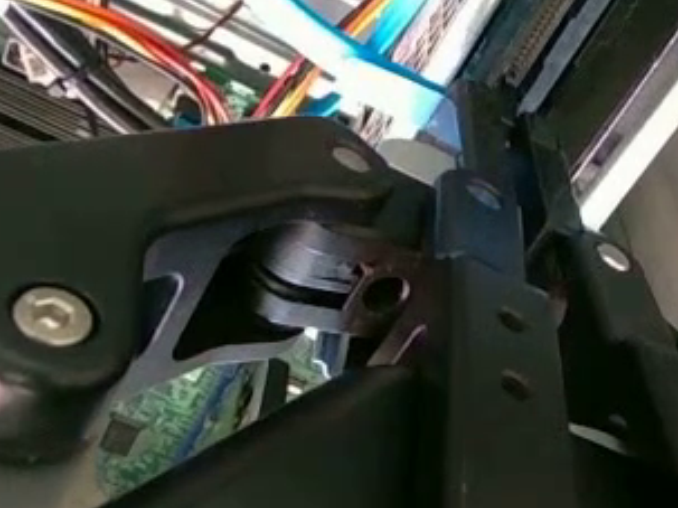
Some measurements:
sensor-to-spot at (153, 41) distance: 0.228 meters
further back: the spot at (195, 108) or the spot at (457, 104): the spot at (195, 108)
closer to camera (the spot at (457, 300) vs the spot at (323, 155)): the spot at (457, 300)
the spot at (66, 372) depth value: 0.070 meters
